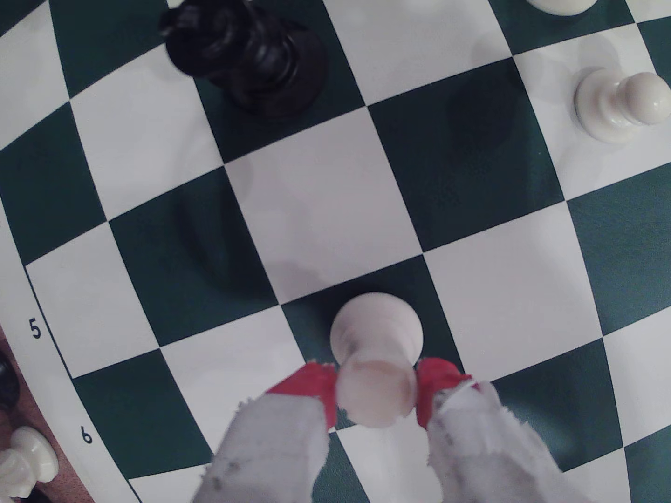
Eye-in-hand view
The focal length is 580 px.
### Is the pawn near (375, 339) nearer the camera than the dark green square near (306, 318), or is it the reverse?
the pawn

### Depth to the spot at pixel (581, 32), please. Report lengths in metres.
0.120 metres

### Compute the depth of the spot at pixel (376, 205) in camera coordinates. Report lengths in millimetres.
134 millimetres

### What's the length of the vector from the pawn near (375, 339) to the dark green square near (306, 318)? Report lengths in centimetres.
2.8 centimetres

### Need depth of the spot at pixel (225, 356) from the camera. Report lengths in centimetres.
14.5 centimetres

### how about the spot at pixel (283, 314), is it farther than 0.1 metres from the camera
yes

